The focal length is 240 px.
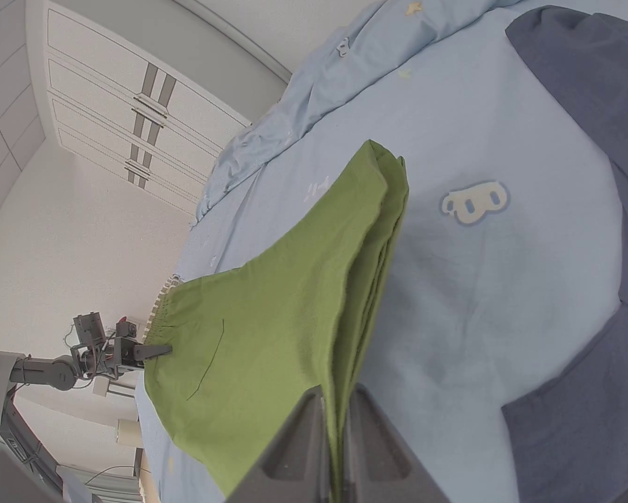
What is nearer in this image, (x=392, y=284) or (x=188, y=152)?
(x=392, y=284)

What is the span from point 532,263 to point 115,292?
377.9 centimetres

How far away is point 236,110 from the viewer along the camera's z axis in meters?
1.163

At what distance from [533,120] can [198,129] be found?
5.261 feet

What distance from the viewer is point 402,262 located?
0.606ft

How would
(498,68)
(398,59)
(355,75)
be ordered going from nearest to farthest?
(498,68), (398,59), (355,75)

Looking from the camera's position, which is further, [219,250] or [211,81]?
[211,81]

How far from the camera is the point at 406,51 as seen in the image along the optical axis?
32.4 centimetres

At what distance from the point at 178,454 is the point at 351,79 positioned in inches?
31.02

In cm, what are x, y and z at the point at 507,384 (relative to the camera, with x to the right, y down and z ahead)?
(10.3, 7.0, 9.5)

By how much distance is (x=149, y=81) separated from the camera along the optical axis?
102.0cm

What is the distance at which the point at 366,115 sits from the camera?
0.343 meters

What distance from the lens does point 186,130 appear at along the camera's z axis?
4.395ft

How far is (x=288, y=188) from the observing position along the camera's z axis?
434mm

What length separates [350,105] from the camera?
1.344 ft

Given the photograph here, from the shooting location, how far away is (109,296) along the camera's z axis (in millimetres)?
2673

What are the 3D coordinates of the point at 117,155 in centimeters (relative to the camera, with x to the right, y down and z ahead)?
(-168.3, -83.0, 167.3)

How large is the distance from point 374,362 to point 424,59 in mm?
425

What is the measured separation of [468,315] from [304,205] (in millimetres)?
273

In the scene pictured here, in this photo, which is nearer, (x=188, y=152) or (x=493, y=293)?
(x=493, y=293)

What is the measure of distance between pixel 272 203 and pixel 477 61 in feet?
1.300

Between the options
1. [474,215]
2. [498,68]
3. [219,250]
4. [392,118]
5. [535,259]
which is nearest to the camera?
[535,259]

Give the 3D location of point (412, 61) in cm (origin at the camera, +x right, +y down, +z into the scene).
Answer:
(15.7, -31.3, 32.0)
